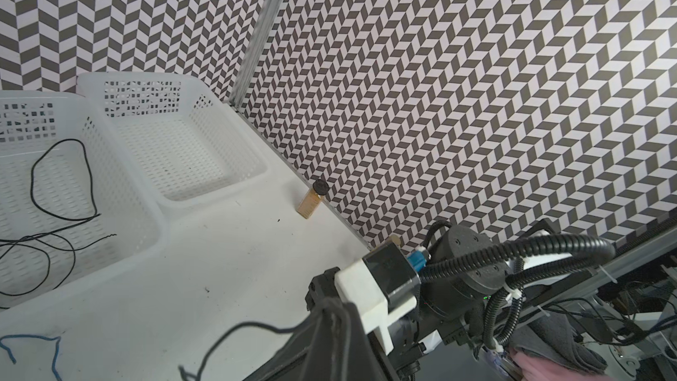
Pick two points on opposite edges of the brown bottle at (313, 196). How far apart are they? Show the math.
Actual size ≈ 11.2 cm
Opposite edges: (302, 216), (324, 181)
Size in pixels = √((324 - 302)² + (216 - 181)²) = 41 px
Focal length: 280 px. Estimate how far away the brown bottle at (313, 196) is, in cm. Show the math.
Distance = focal length · actual size / size in pixels = 280 · 11.2 / 41 = 76.5 cm
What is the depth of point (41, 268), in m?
0.422
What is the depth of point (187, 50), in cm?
71.0
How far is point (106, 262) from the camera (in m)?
0.467
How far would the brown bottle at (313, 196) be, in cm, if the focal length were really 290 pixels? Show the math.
Distance = focal length · actual size / size in pixels = 290 · 11.2 / 41 = 79.2 cm
